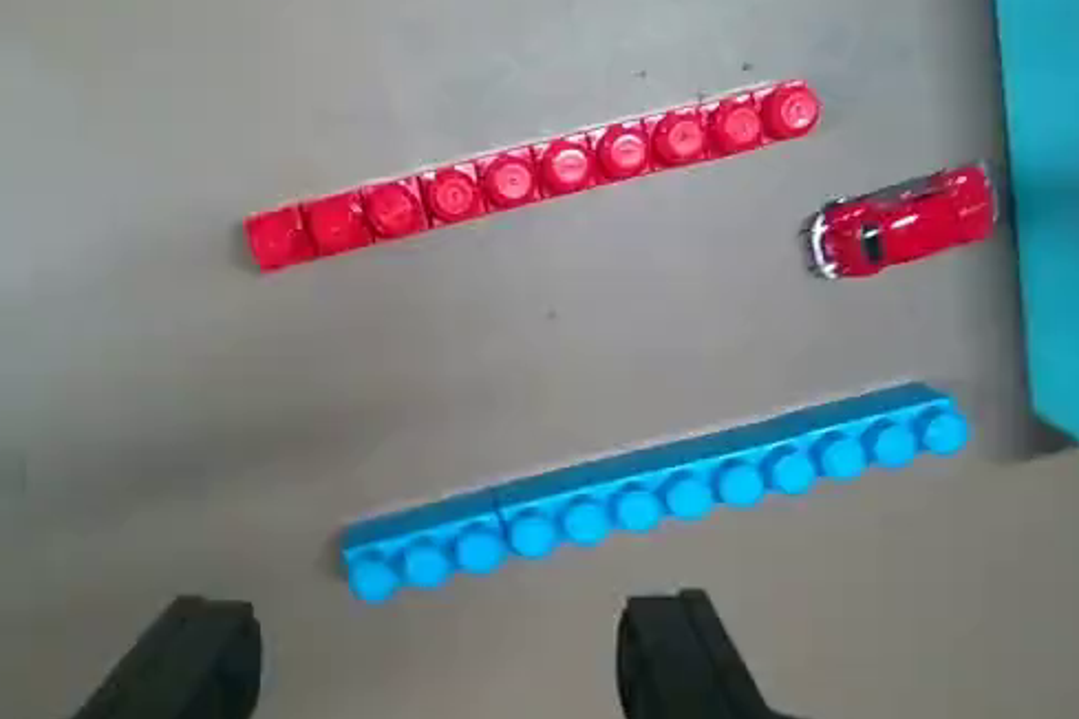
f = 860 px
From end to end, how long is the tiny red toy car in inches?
4.2 inches
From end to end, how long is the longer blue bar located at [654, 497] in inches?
15.1 inches
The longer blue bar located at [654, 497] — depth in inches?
19.7 inches
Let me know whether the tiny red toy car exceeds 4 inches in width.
no
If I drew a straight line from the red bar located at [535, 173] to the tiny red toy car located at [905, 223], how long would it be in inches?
8.7 inches
